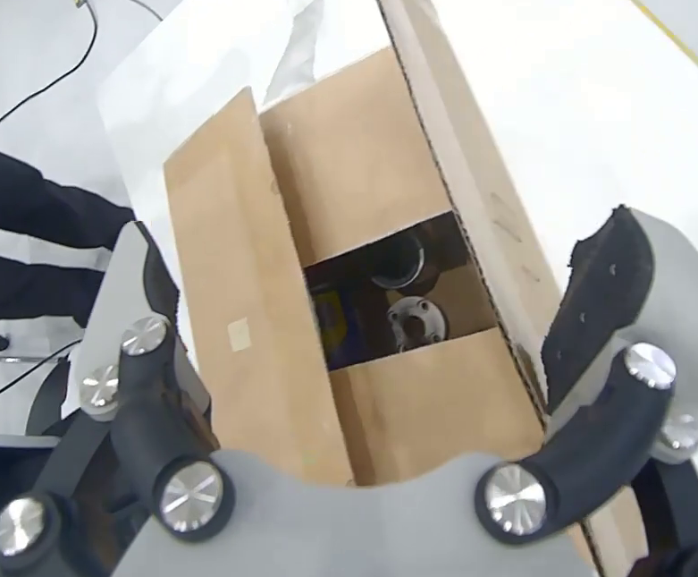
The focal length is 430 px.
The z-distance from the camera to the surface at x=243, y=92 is 0.272 m.
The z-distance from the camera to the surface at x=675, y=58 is 0.310 m.
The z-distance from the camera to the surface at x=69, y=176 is 1.448 m.
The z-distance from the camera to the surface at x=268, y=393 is 0.268 m.
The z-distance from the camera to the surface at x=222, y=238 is 0.291 m.
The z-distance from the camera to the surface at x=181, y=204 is 0.318 m.
